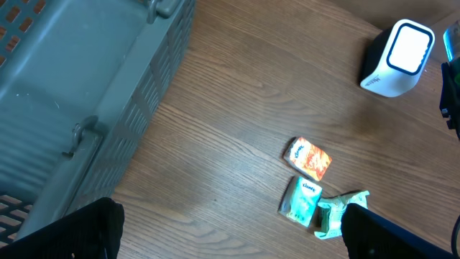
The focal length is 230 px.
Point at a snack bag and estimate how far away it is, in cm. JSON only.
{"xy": [307, 158], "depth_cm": 42.2}
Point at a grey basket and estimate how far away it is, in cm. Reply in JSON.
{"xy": [91, 51], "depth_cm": 39.3}
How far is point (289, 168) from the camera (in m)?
0.443
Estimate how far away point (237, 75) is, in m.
0.456
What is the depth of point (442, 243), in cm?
46.9
